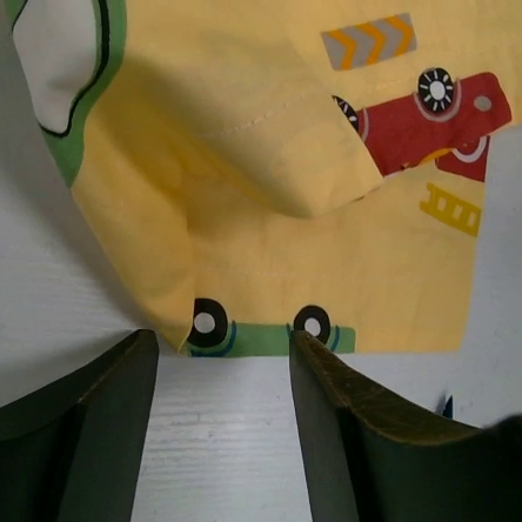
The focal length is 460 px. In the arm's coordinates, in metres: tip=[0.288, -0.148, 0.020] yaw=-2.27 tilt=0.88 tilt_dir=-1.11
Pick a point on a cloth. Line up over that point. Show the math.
Cloth: at (272, 164)
Spot straight below the gripper: (205, 332)
Offset right in the picture: about 0.001 m
Offset up in the picture: about 0.052 m
Picture right, in the arm's axes = (cos(yaw), sin(yaw)) = (cos(-2.27), sin(-2.27)) = (-0.644, -0.765)
Picture up, in the arm's axes = (-sin(yaw), cos(yaw)) = (0.765, -0.644)
Move = offset right * picture right + offset up * picture up = 0.001 * (-0.644, -0.765) + 0.052 * (0.765, -0.644) = (0.039, -0.034) m
New position = tip + move = (0.288, -0.148) + (0.039, -0.034) = (0.327, -0.182) m
Length of the move = sqrt(0.039^2 + (-0.034)^2) = 0.052 m
Lined up already (within 0.02 m)? 0.052 >= 0.02, so no
